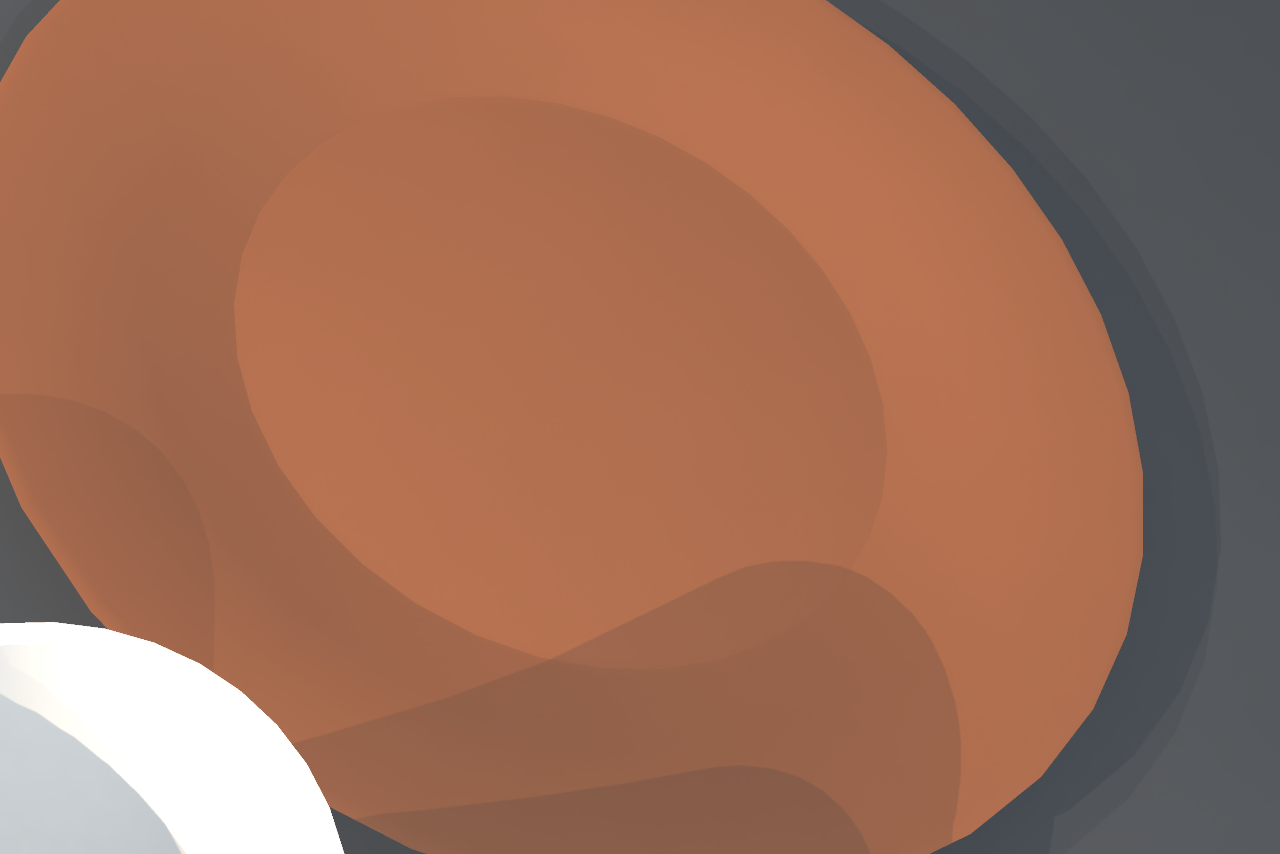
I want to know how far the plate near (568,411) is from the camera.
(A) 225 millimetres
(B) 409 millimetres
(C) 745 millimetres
B
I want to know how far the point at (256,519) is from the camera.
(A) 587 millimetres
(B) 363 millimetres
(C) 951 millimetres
B
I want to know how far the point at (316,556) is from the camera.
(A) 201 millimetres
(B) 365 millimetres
B
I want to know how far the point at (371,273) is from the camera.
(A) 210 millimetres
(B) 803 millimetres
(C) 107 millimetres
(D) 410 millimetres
D
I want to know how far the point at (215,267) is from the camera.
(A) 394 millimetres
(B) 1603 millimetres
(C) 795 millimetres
A
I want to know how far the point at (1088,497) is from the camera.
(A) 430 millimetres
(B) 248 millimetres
A
